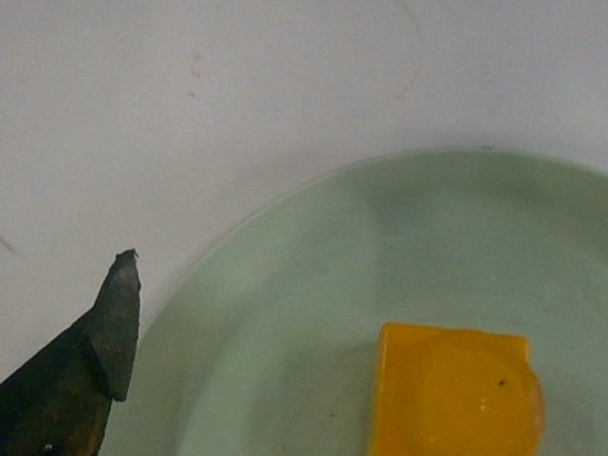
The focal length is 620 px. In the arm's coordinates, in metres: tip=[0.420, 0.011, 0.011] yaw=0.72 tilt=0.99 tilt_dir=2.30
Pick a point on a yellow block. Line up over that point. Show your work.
Yellow block: at (454, 450)
Going straight down, the gripper lands at: (376, 383)
Error right in the image ≈ 0.011 m
Error up in the image ≈ -0.018 m
Image right, in the arm's axes = (cos(yaw), sin(yaw)) = (cos(0.72), sin(0.72)) = (0.752, 0.659)
Image up, in the arm's axes = (-sin(yaw), cos(yaw)) = (-0.659, 0.752)
Move = error right * image right + error up * image up = 0.011 * (0.752, 0.659) + (-0.018) * (-0.659, 0.752) = (0.020, -0.006) m
Target = tip + move = (0.420, 0.011) + (0.020, -0.006) = (0.440, 0.005) m
Distance to move = sqrt(0.020^2 + (-0.006)^2) = 0.021 m
Lined up before the move (within 0.02 m)? 0.021 >= 0.02, so no
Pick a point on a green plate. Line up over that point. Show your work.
Green plate: at (273, 311)
Going straight down, the gripper lands at: (376, 383)
Error right in the image ≈ -0.026 m
Error up in the image ≈ 0.019 m
Image right, in the arm's axes = (cos(yaw), sin(yaw)) = (cos(0.72), sin(0.72)) = (0.752, 0.659)
Image up, in the arm's axes = (-sin(yaw), cos(yaw)) = (-0.659, 0.752)
Move = error right * image right + error up * image up = -0.026 * (0.752, 0.659) + 0.019 * (-0.659, 0.752) = (-0.032, -0.003) m
Target = tip + move = (0.420, 0.011) + (-0.032, -0.003) = (0.388, 0.008) m
Distance to move = sqrt((-0.032)^2 + (-0.003)^2) = 0.032 m
Lined up before the move (within 0.02 m)? 0.032 >= 0.02, so no
